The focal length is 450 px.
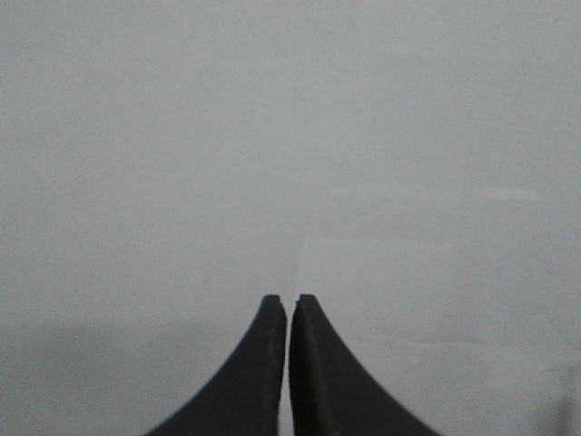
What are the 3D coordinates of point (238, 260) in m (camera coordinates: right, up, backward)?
(-0.025, -0.028, -0.209)

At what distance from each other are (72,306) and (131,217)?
0.05m

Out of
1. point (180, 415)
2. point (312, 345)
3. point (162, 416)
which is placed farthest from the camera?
point (162, 416)

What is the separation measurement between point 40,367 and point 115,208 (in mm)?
75

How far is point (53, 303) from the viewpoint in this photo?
7.90 inches

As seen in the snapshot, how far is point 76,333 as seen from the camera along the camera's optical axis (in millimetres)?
200

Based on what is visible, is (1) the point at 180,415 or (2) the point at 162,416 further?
(2) the point at 162,416

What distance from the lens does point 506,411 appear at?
0.20 m

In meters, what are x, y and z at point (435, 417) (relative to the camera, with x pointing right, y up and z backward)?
(0.065, -0.098, -0.203)

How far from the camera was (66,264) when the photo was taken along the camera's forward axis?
0.667ft

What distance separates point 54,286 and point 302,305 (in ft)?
0.47

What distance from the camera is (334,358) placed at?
0.274ft

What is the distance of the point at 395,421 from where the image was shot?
0.214 ft

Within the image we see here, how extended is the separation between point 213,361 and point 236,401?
0.14m

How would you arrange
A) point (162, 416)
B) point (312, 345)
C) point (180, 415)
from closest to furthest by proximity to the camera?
point (180, 415)
point (312, 345)
point (162, 416)

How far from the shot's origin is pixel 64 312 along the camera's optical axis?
0.20 meters

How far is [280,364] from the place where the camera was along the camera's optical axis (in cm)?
8.6

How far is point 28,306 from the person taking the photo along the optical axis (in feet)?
0.66

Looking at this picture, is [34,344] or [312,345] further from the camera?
[34,344]

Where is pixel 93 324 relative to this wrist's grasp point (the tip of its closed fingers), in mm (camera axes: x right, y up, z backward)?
(-88, -23, -85)

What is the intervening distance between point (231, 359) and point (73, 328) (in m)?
0.15

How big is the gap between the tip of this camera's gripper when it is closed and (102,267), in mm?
123

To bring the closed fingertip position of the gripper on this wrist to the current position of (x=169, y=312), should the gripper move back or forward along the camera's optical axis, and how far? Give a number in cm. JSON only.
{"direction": "forward", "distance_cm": 8.8}

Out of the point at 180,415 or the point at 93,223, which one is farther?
the point at 93,223

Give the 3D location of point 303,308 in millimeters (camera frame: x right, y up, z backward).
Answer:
(3, -25, -104)
